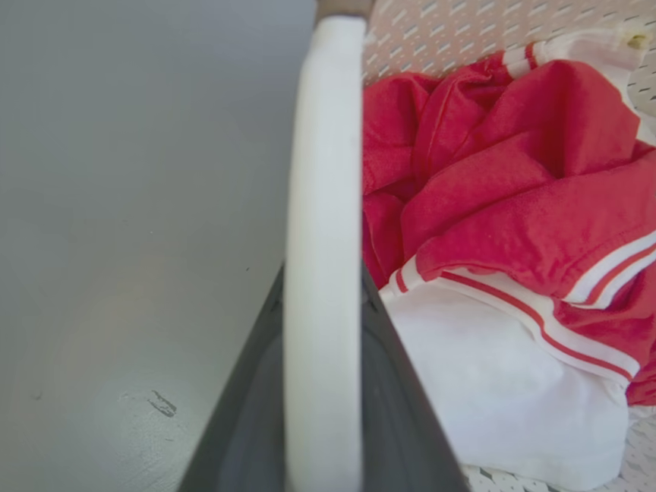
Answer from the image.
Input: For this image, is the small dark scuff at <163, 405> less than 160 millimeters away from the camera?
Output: No.
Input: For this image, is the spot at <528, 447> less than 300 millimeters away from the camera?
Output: Yes.
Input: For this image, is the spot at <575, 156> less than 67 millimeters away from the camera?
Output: No.
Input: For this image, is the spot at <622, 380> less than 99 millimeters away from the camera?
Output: No.
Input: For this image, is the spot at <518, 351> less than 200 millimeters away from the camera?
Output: Yes.
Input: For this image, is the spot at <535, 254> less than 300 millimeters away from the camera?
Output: Yes.
